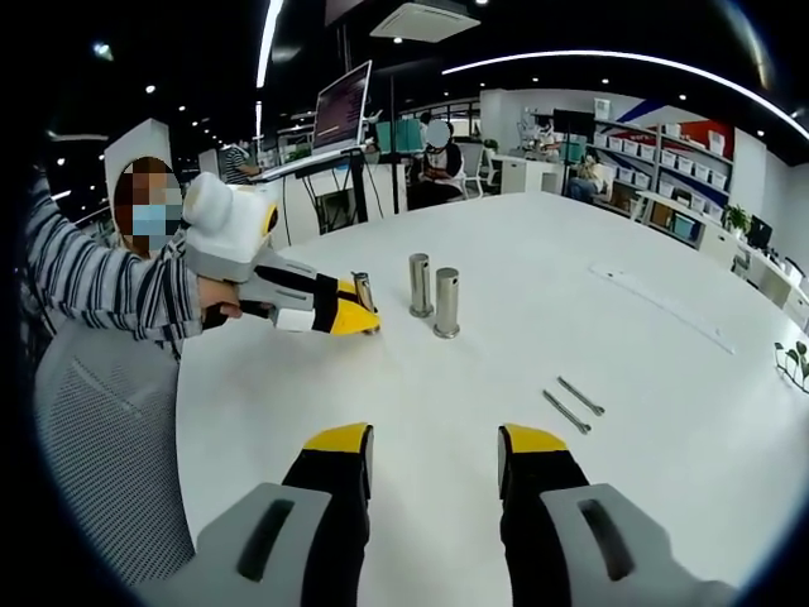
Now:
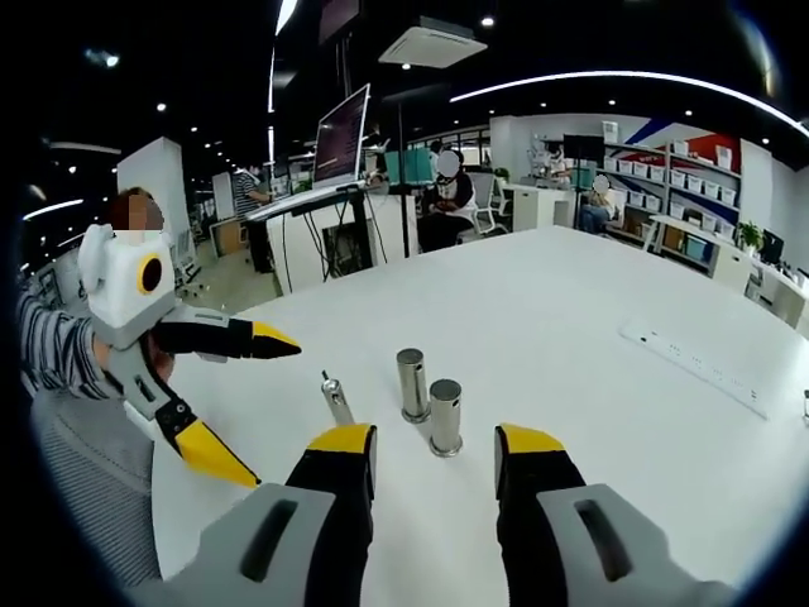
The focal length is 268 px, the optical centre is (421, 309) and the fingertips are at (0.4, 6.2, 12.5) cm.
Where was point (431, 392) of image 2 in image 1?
[435, 279]
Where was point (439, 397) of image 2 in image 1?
[441, 276]
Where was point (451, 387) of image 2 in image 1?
[452, 271]
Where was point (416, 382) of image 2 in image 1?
[423, 279]
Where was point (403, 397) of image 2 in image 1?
[412, 299]
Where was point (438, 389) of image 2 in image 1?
[441, 273]
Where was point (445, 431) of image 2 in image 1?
[446, 313]
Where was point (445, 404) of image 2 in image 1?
[446, 281]
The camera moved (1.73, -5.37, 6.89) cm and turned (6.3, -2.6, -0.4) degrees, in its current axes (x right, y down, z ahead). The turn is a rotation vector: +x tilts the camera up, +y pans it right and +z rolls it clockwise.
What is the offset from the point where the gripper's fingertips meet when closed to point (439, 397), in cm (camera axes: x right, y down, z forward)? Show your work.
In image 1: (441, 276)
Lens distortion: small
Without the rotation = (441, 276) rotated by (-6.3, 2.6, 0.4) degrees = (453, 306)
Disparity in y = 306 - 397 = -91 px
Pixels from centre = 306 - 309 = -3 px
Depth = (focal length * move down - pixels from centre * move ahead) / disparity = (268 * (-5.37) - (-3) * 6.89) / (-91) = (-1439.16 - (-20.67)) / (-91) = -1418.49 / (-91) = 15.6 cm
Right of the camera ≈ 1.1 cm
Down from the camera ≈ 5.4 cm
From the fingertips = (right, down, depth) - fingertips = (1.1, 5.4, 15.6) - (0.4, 6.2, 12.5) = (0.7, -0.8, 3.1) cm
Between the fingers? no
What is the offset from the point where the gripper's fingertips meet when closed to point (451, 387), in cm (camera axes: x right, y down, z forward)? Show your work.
In image 1: (452, 271)
Lens distortion: small
Without the rotation = (452, 271) rotated by (-6.3, 2.6, 0.4) degrees = (464, 301)
Disparity in y = 301 - 387 = -86 px
Pixels from centre = 301 - 309 = -8 px
Depth = (focal length * move down - pixels from centre * move ahead) / disparity = (268 * (-5.37) - (-8) * 6.89) / (-86) = (-1439.16 - (-55.12)) / (-86) = -1384.04 / (-86) = 16.1 cm
Right of the camera ≈ 1.9 cm
Down from the camera ≈ 4.8 cm
From the fingertips = (right, down, depth) - fingertips = (1.9, 4.8, 16.1) - (0.4, 6.2, 12.5) = (1.5, -1.4, 3.6) cm
Between the fingers? no
